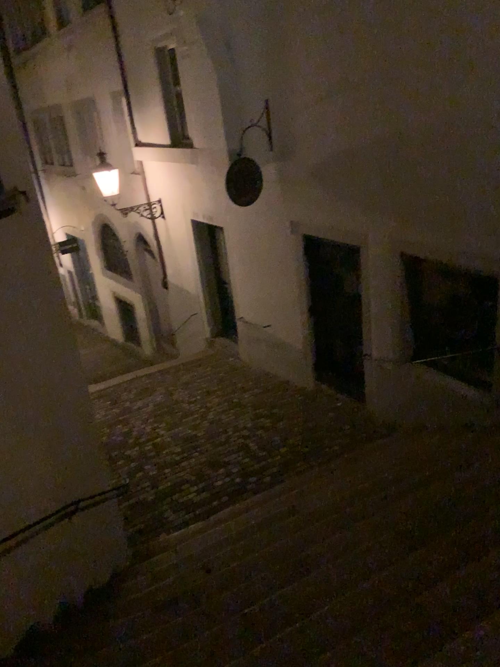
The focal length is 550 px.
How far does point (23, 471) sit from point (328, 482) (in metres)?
2.65

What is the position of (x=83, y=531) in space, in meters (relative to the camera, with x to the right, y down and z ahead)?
(-1.20, 1.49, 4.00)

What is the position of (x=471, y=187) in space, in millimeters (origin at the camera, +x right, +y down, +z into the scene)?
(1884, -1173, 4660)

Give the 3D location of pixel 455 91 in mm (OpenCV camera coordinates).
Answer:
(1635, -1856, 4348)

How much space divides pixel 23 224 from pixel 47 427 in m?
1.32

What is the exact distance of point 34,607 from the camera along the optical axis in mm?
3393

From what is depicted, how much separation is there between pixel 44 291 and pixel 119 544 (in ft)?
7.39

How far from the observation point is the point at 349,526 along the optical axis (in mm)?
3703

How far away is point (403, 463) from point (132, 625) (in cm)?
256

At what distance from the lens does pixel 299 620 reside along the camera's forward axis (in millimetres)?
2619

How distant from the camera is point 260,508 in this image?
15.6 feet

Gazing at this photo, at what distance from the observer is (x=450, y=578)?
246 centimetres

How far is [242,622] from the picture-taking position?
2.83m

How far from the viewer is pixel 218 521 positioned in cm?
482

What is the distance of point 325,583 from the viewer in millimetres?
2938

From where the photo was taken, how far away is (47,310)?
143 inches

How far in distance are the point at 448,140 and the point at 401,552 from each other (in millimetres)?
3332
